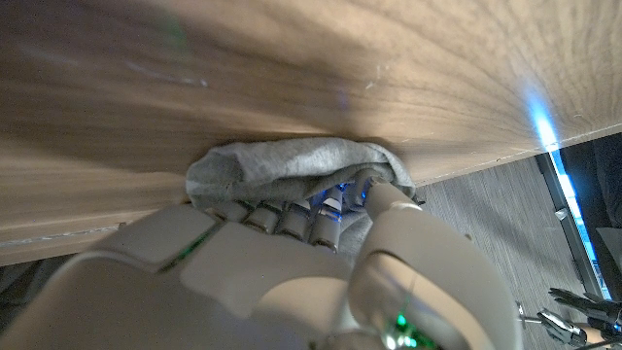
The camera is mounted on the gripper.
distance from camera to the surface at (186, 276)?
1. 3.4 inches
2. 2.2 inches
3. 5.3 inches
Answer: 2. 2.2 inches
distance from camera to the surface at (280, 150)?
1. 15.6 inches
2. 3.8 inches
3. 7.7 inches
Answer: 2. 3.8 inches
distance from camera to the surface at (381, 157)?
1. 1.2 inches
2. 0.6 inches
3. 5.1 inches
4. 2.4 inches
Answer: 3. 5.1 inches
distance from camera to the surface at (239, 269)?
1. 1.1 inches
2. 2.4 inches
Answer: 2. 2.4 inches
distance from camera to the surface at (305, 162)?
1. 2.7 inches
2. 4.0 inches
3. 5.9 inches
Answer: 2. 4.0 inches
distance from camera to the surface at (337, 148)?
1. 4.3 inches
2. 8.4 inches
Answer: 1. 4.3 inches
